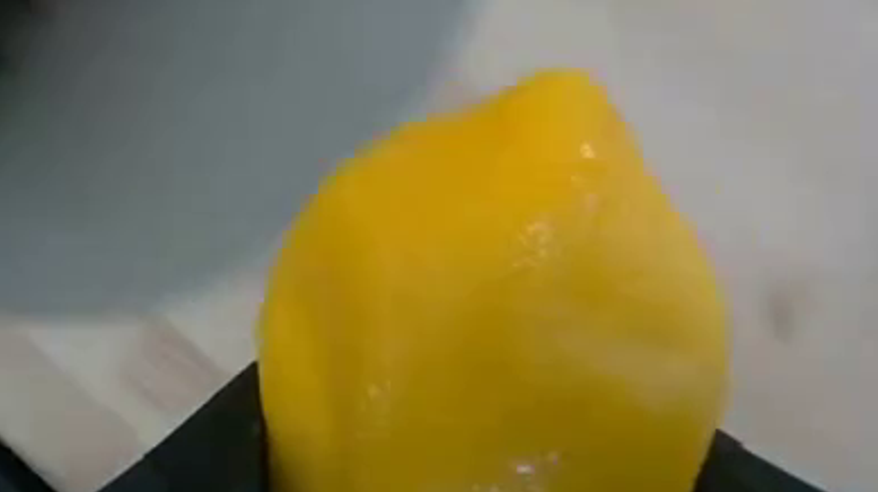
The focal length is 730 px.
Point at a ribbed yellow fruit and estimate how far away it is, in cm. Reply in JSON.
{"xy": [497, 353], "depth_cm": 6.4}
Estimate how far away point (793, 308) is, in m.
0.234
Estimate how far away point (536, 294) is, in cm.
6.4
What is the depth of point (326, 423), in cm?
7.1
